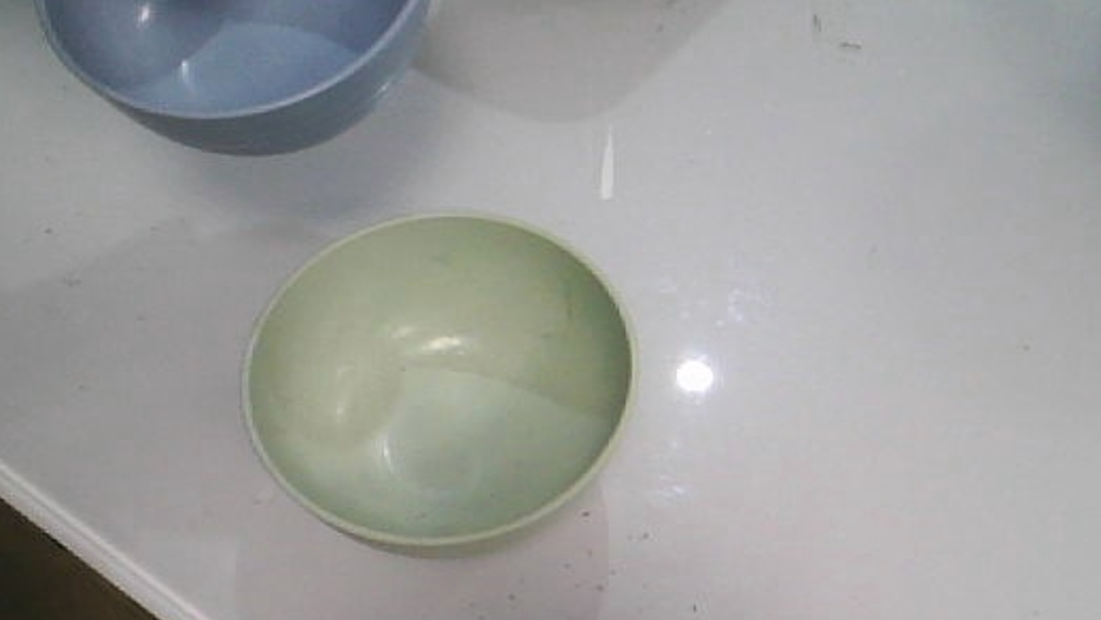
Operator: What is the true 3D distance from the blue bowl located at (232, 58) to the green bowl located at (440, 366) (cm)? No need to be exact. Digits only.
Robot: 19
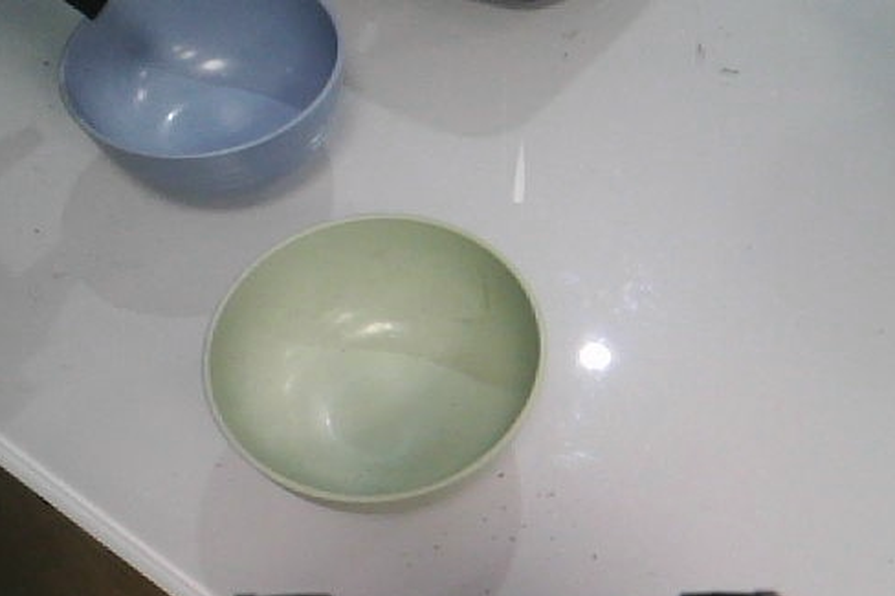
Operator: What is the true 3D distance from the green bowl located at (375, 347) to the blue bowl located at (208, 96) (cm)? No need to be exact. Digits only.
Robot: 20
